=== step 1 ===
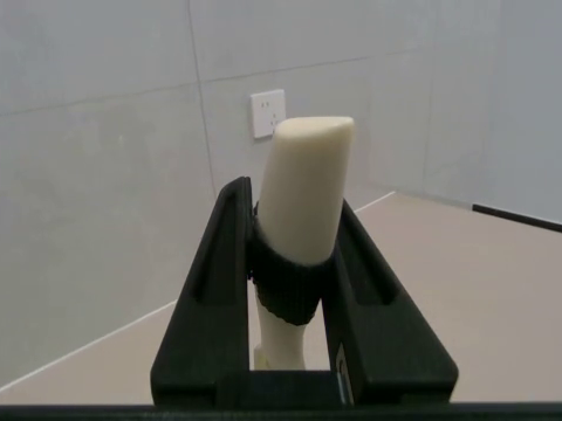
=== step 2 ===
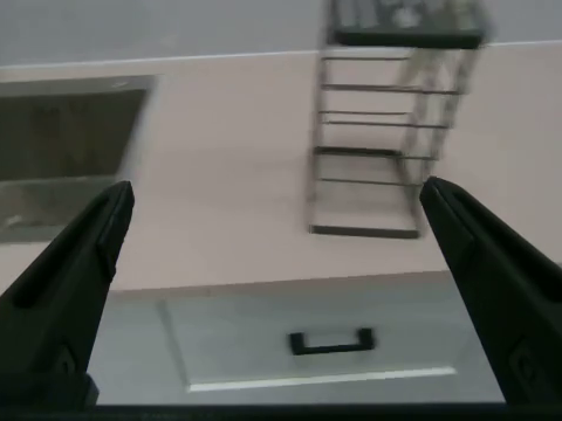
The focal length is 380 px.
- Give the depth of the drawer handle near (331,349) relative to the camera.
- 0.448 metres
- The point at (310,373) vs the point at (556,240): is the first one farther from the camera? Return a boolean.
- true
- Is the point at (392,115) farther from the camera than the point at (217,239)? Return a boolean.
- true
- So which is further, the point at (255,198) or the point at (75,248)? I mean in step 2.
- the point at (255,198)
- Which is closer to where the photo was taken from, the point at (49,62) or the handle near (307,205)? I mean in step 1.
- the handle near (307,205)
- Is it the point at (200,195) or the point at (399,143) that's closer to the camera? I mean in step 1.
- the point at (200,195)
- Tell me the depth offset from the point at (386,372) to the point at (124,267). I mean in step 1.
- 0.514 metres
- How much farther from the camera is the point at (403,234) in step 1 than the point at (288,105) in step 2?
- 0.199 metres
